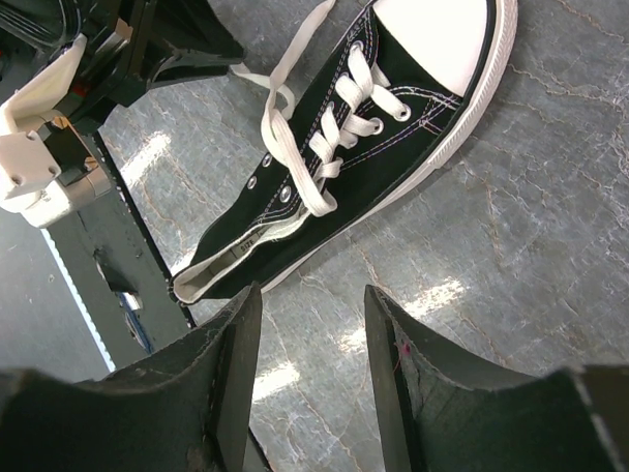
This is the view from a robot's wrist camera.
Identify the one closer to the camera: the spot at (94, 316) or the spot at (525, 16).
spot at (525, 16)
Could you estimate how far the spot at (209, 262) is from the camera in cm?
25.5
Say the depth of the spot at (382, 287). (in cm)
26.9
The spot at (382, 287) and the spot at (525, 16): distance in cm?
17.4
